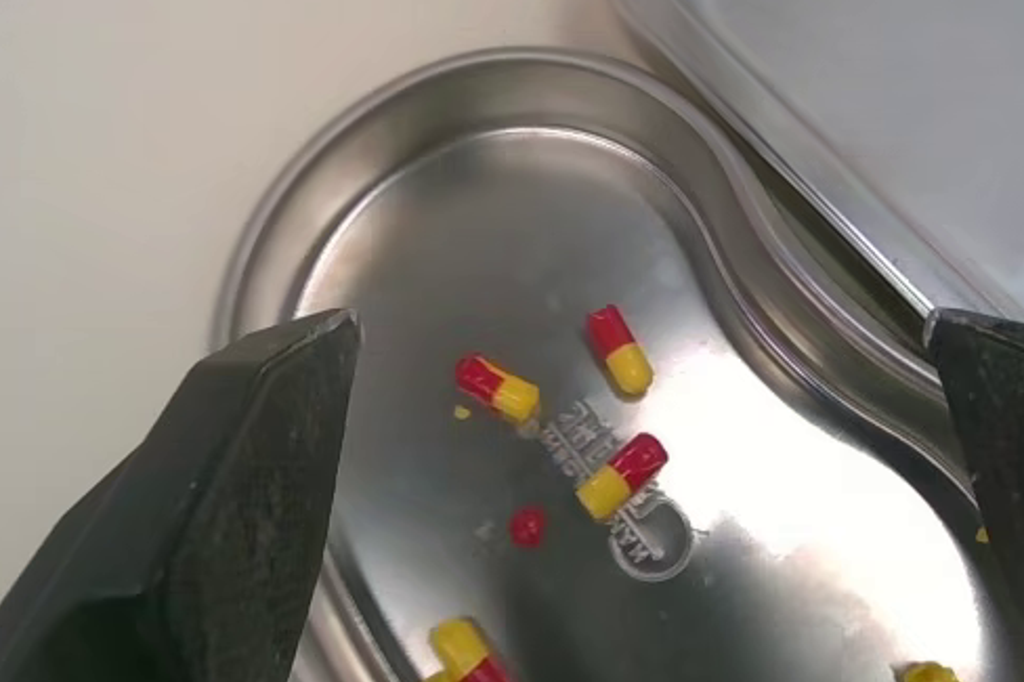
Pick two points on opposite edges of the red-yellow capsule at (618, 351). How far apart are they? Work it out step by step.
Physical size ≈ 1.8 cm
Opposite edges: (596, 314), (643, 393)
Apparent size = √((643 − 596)² + (393 − 314)²) = 92 px
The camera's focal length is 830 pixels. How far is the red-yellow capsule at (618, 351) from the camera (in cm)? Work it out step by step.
Depth = focal length × physical size / apparent size = 830 × 1.8 / 92 = 16.2 cm
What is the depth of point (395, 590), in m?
0.147
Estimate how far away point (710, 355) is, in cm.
16.2
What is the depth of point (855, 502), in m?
0.148
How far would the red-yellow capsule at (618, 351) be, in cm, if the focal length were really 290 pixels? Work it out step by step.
Depth = focal length × physical size / apparent size = 290 × 1.8 / 92 = 5.7 cm
